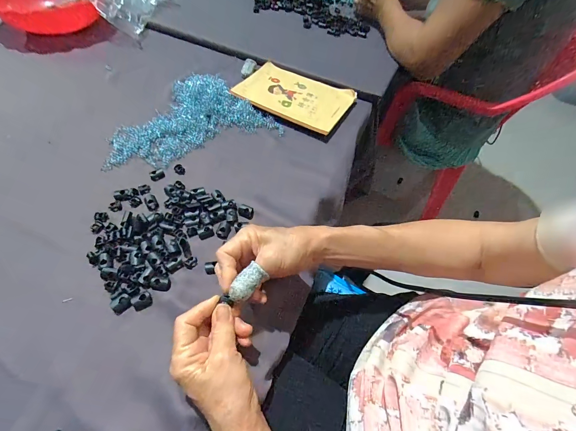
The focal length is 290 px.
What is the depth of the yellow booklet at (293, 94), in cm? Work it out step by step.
Endpoints: (230, 89), (356, 99)
Physical size ≈ 24.2 cm
Size in the image = √((356 − 230)² + (99 − 89)²) = 126 px
Depth = focal length × physical size ÷ size in the image = 290 × 24.2 ÷ 126 = 55.7 cm
